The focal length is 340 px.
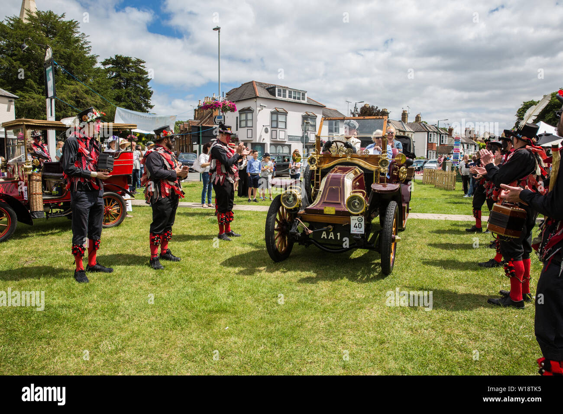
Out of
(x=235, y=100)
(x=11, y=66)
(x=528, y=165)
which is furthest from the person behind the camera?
(x=235, y=100)

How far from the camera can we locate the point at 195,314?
3627 mm

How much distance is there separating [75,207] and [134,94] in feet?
148

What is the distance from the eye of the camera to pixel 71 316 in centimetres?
354

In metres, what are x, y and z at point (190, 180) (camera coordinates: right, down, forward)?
(-5.56, -1.61, 20.67)

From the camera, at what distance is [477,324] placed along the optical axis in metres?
3.48

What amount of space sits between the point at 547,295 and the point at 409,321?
1639 millimetres

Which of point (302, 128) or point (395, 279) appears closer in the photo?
point (395, 279)

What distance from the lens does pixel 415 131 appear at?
65.7m

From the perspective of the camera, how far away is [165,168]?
5008mm

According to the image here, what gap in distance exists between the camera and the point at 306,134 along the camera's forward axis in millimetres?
40375

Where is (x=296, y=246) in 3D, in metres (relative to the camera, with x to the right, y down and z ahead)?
(0.29, 0.76, 6.47)

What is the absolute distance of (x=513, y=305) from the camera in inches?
152

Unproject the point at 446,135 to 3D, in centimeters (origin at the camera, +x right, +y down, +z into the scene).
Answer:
(3690, -1591, 7531)

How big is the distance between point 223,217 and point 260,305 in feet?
10.2

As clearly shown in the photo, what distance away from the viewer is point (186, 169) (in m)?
5.09

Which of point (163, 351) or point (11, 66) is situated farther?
point (11, 66)

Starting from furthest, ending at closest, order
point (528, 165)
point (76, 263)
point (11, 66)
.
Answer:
point (11, 66) > point (76, 263) > point (528, 165)

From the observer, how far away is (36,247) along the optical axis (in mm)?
5938

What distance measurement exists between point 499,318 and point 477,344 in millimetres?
717

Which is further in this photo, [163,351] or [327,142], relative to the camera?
[327,142]

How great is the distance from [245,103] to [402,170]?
3527 centimetres

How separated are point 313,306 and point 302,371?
1150 millimetres
